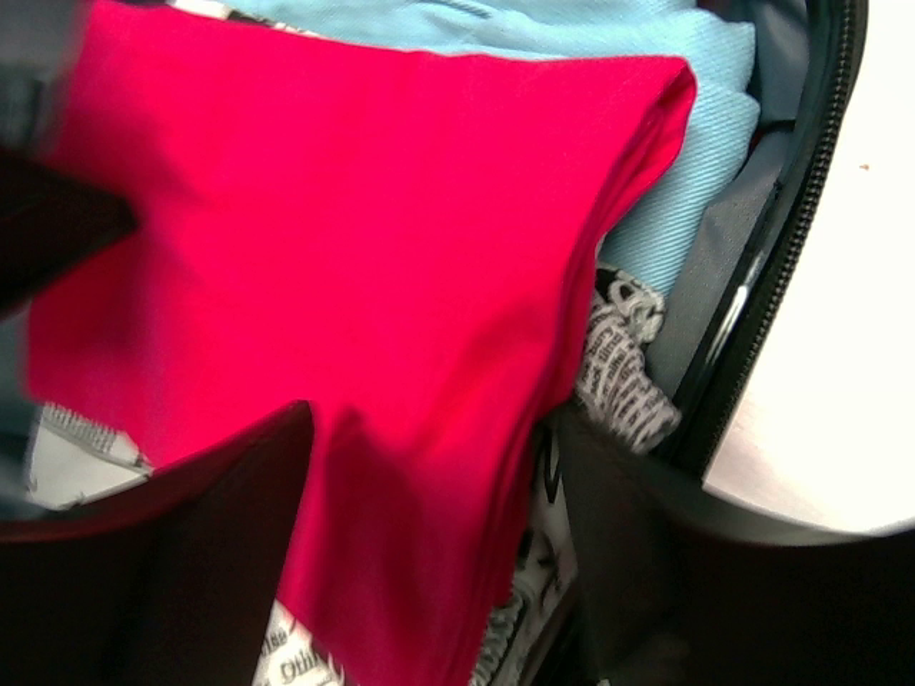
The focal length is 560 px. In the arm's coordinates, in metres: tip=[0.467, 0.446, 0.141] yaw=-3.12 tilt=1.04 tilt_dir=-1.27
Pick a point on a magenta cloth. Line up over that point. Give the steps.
Magenta cloth: pixel (373, 222)
Where the gripper would land: (434, 413)
Gap right in the image ≈ -0.019 m
Gap up in the image ≈ 0.054 m
Image right, in the arm's axes = (cos(yaw), sin(yaw)) = (cos(-3.12), sin(-3.12)) = (-1.000, -0.022)
Image up, in the arm's axes = (-sin(yaw), cos(yaw)) = (0.022, -1.000)
Move = gap right × image right + gap up × image up = -0.019 × (-1.000, -0.022) + 0.054 × (0.022, -1.000) = (0.020, -0.054) m
Target = tip + move = (0.467, 0.446) + (0.020, -0.054) = (0.487, 0.392) m
Distance to move = √(0.020² + (-0.054)²) = 0.058 m
Already lined up (within 0.02 m)? 0.058 ≥ 0.02, so no
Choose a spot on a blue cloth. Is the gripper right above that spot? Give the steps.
Blue cloth: pixel (649, 243)
Where the gripper would land: (434, 413)
Gap right in the image ≈ 0.054 m
Gap up in the image ≈ 0.046 m
Image right, in the arm's axes = (cos(yaw), sin(yaw)) = (cos(-3.12), sin(-3.12)) = (-1.000, -0.022)
Image up, in the arm's axes = (-sin(yaw), cos(yaw)) = (0.022, -1.000)
Move = gap right × image right + gap up × image up = 0.054 × (-1.000, -0.022) + 0.046 × (0.022, -1.000) = (-0.053, -0.047) m
Target = tip + move = (0.467, 0.446) + (-0.053, -0.047) = (0.414, 0.399) m
Distance to move = √((-0.053)² + (-0.047)²) = 0.071 m
Lined up (within 0.02 m)? 0.071 ≥ 0.02, so no
